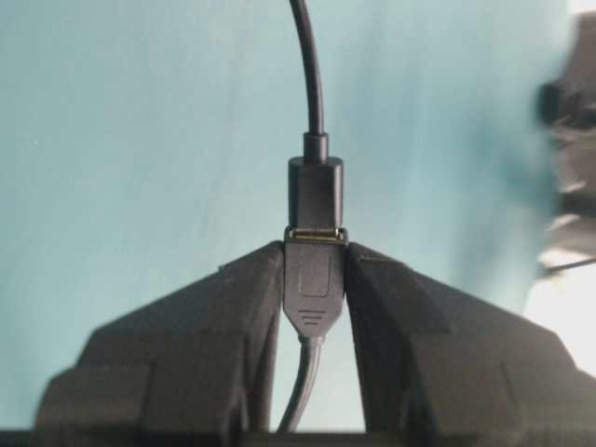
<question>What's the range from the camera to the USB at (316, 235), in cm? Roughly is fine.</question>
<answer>15 cm</answer>
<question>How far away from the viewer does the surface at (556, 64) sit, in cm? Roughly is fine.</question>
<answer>44 cm</answer>
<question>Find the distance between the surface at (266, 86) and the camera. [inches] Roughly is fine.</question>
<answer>10 in</answer>
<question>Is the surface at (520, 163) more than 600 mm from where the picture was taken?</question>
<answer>no</answer>
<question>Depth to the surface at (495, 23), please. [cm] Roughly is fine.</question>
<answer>37 cm</answer>
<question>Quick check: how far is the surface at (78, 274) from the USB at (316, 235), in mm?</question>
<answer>108 mm</answer>
